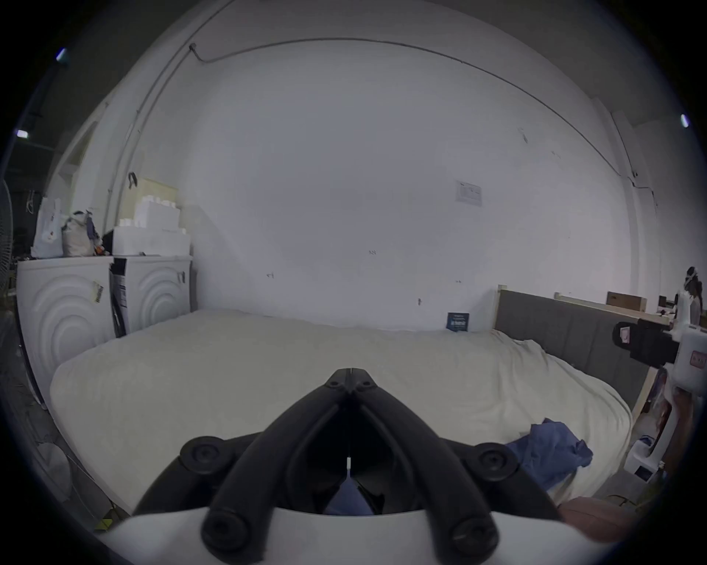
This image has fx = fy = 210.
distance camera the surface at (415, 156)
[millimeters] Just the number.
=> 1229
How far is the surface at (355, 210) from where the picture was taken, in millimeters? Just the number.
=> 1256
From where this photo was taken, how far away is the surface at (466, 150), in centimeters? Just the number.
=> 122.8
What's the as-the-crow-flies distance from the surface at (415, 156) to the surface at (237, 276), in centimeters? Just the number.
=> 146.7
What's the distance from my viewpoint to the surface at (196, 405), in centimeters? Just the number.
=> 35.4
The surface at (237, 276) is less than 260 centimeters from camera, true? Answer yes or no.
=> Yes
